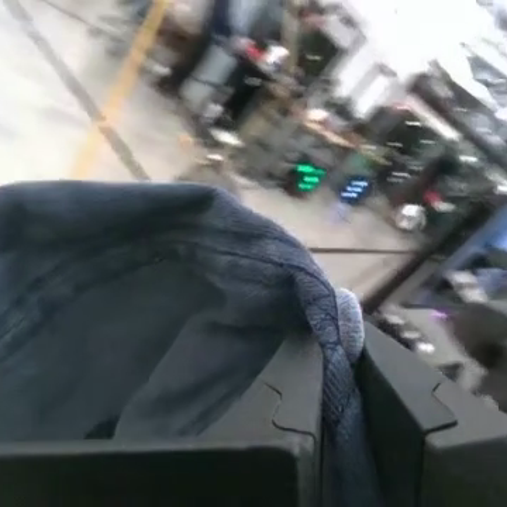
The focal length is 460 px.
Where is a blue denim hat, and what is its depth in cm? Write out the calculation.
Position in the image: (64, 303)
Edge pixels: (100, 422), (132, 184)
Size in pixels = sqrt((132 - 100)^2 + (422 - 184)^2) = 240 px
Real size ≈ 7.6 cm
Depth = focal length * real size / size in pixels = 460 * 7.6 / 240 = 14.6 cm
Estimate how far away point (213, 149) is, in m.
4.60
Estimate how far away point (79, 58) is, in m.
4.02
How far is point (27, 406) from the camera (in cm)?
14.2
